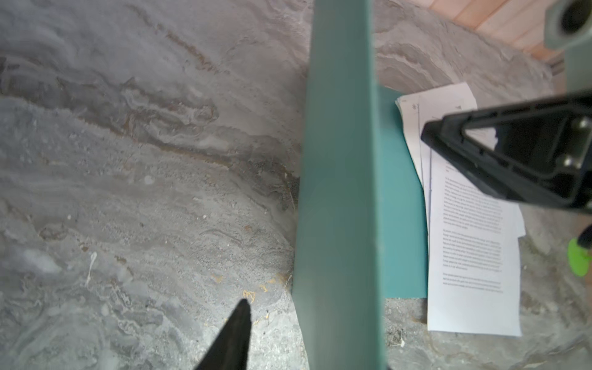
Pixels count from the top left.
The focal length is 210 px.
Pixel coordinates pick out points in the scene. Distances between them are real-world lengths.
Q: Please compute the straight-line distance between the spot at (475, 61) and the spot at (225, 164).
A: The segment joining the spot at (475, 61) and the spot at (225, 164) has a length of 0.550 m.
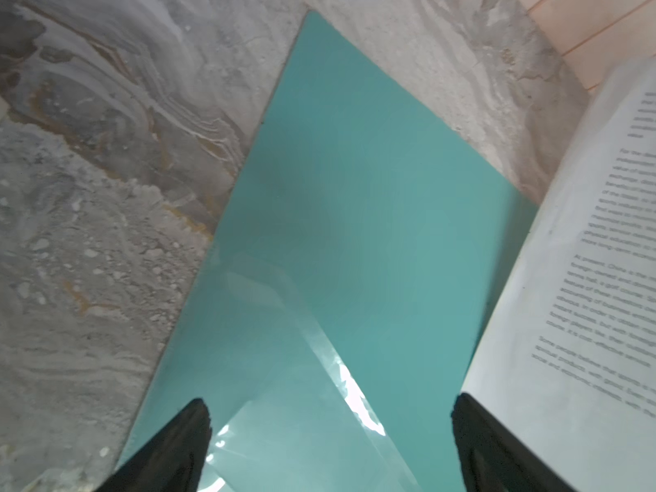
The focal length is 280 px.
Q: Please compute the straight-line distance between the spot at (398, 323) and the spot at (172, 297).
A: The segment joining the spot at (398, 323) and the spot at (172, 297) has a length of 0.134 m.
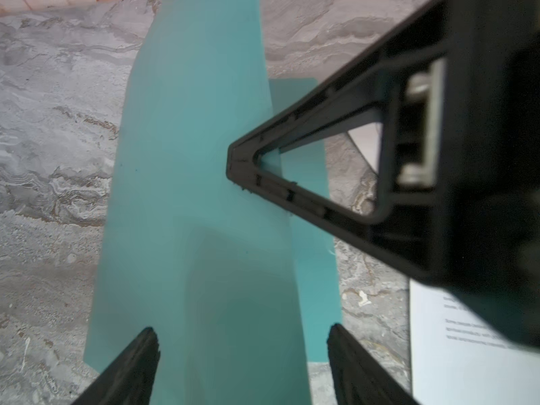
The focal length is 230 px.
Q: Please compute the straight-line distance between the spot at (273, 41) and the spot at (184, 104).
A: The segment joining the spot at (273, 41) and the spot at (184, 104) has a length of 0.252 m.
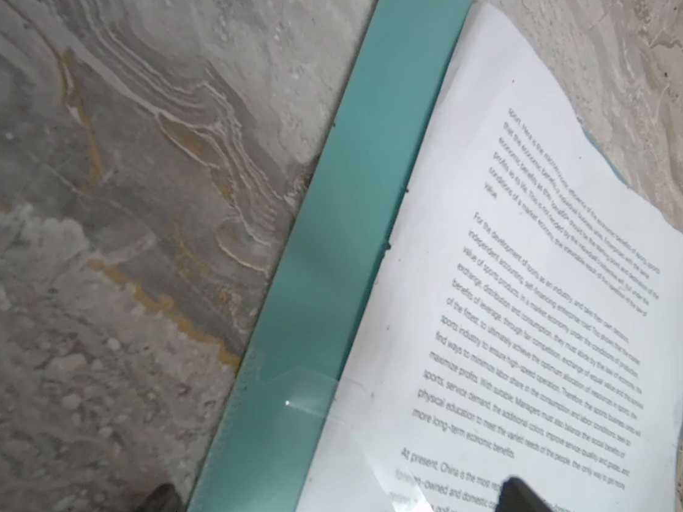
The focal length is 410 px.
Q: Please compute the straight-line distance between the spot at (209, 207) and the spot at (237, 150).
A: The segment joining the spot at (209, 207) and the spot at (237, 150) has a length of 0.017 m.
